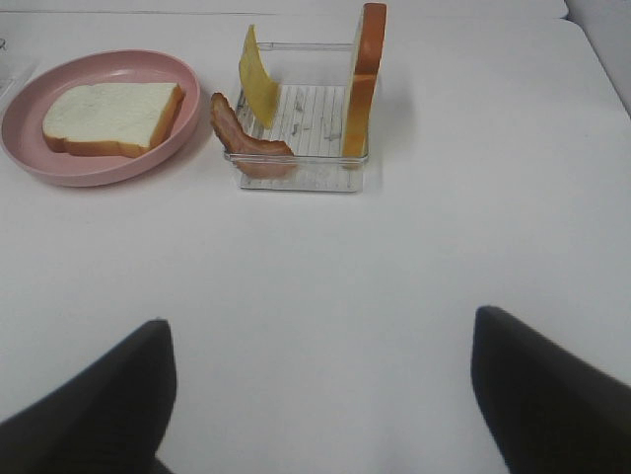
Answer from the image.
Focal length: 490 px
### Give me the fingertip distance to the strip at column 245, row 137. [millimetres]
around 359 mm

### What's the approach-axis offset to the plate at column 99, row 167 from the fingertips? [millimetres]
around 388 mm

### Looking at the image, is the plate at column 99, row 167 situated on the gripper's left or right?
left

